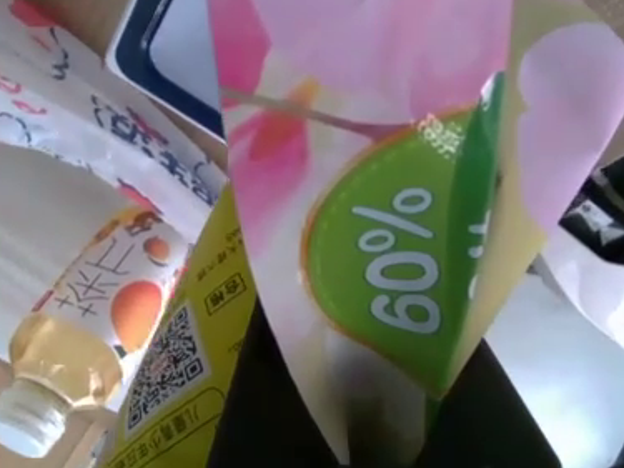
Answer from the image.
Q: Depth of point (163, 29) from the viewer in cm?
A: Close to 21.6 centimetres.
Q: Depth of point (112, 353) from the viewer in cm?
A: Close to 29.3 centimetres.
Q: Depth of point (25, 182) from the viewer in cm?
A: Close to 38.3 centimetres.
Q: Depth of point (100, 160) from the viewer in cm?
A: Close to 27.5 centimetres.
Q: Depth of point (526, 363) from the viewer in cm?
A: Close to 155.1 centimetres.
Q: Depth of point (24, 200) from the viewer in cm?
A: Close to 38.2 centimetres.
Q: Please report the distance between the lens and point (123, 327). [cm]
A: Point (123, 327) sits about 30.1 centimetres away.
